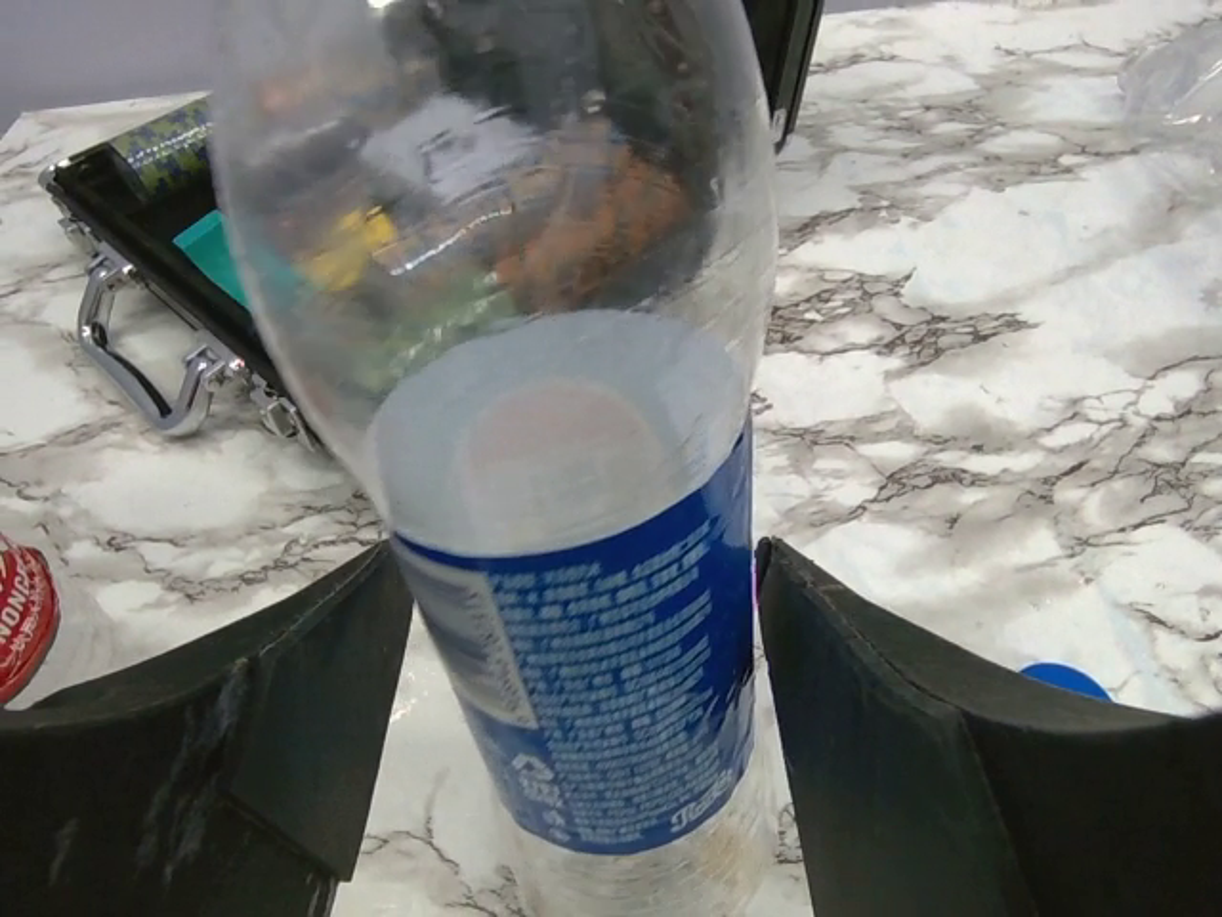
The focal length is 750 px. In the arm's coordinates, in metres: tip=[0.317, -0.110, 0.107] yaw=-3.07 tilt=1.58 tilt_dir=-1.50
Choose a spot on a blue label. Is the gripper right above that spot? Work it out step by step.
Blue label: at (596, 658)
Spot straight below the gripper: (613, 736)
Error right in the image ≈ 0.005 m, ignoring height (the point only appears left of the landing spot because of the viewpoint)
Error up in the image ≈ -0.035 m, ignoring height (the point only appears above the landing spot because of the viewpoint)
Image right, in the arm's axes = (cos(yaw), sin(yaw)) = (cos(-3.07), sin(-3.07)) = (-0.997, -0.072)
Image up, in the arm's axes = (-sin(yaw), cos(yaw)) = (0.072, -0.997)
Move = error right × image right + error up × image up = 0.005 × (-0.997, -0.072) + (-0.035) × (0.072, -0.997) = (-0.008, 0.035) m
Target = tip + move = (0.317, -0.110) + (-0.008, 0.035) = (0.309, -0.075) m
Length of the move = √((-0.008)² + 0.035²) = 0.036 m
Lined up (within 0.02 m)? 0.036 ≥ 0.02, so no
